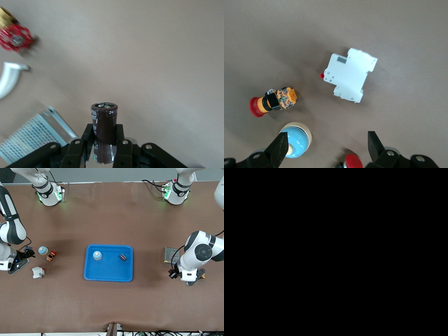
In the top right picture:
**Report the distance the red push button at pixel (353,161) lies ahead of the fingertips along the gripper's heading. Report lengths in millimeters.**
70

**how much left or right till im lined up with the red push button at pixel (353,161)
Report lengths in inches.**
right 1.7

